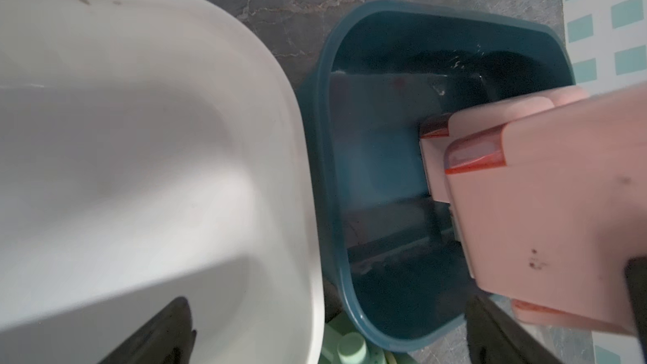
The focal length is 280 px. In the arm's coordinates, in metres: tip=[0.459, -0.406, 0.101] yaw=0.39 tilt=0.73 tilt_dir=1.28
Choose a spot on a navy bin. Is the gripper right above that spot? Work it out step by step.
Navy bin: pixel (411, 63)
Where the gripper would land: (290, 285)
Error right in the image ~ 0.110 m
Error up in the image ~ 0.128 m
Image right, in the arm's axes = (cos(yaw), sin(yaw)) = (cos(0.39), sin(0.39)) = (0.925, 0.380)
Image up, in the arm's axes = (-sin(yaw), cos(yaw)) = (-0.380, 0.925)
Move = error right * image right + error up * image up = 0.110 * (0.925, 0.380) + 0.128 * (-0.380, 0.925) = (0.053, 0.160) m
Goal = tip + move = (0.459, -0.406) + (0.053, 0.160) = (0.512, -0.246) m
Length of the move = sqrt(0.053**2 + 0.160**2) = 0.169 m
Lined up (within 0.02 m)? 0.169 >= 0.02, so no
